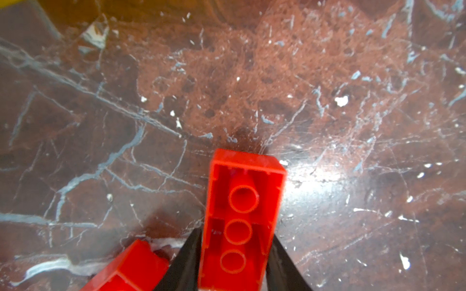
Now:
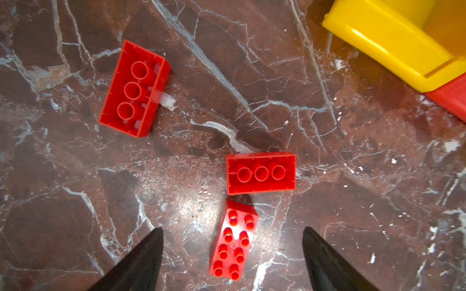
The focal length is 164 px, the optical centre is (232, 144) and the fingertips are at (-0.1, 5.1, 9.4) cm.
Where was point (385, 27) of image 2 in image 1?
out of view
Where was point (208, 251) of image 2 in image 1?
out of view
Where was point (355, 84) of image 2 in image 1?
[153, 41]
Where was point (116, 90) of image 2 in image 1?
out of view
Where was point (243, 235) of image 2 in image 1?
out of view
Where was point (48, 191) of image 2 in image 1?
out of view
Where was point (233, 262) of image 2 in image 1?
out of view
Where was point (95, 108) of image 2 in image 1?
out of view
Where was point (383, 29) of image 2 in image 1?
out of view
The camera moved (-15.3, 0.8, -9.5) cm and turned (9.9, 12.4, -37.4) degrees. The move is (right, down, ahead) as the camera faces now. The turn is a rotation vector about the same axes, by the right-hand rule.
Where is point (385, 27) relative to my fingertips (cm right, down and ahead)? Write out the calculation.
Same point in image 1: out of view, so can't triangulate
Depth by eye ≈ 13.0 cm
Right of the camera ≈ 12.2 cm
Down from the camera ≈ -8.8 cm
From the fingertips = (right, down, depth) − fingertips = (12.2, -8.8, 13.0) − (-0.1, 5.1, 9.4) = (12.3, -13.9, 3.6) cm
Would the fingertips close on that exact spot? no
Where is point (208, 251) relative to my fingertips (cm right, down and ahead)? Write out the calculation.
Same point in image 1: out of view, so can't triangulate
Depth by eye ≈ 17.4 cm
Right of the camera ≈ -2.6 cm
Down from the camera ≈ 10.6 cm
From the fingertips = (right, down, depth) − fingertips = (-2.6, 10.6, 17.4) − (-0.1, 5.1, 9.4) = (-2.5, 5.5, 8.0) cm
Would the fingertips close on that exact spot? no
